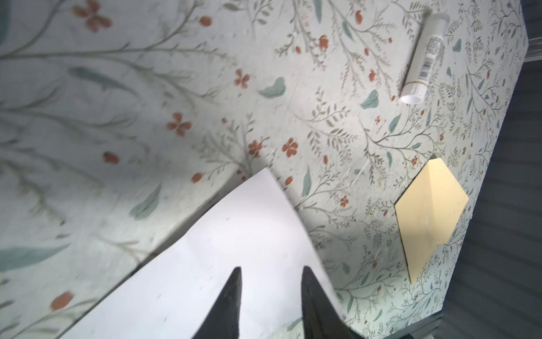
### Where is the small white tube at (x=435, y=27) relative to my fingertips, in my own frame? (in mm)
right 200mm, up 128mm, forward 210mm

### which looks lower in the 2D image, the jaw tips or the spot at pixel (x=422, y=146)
the jaw tips

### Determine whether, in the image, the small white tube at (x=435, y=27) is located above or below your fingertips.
above

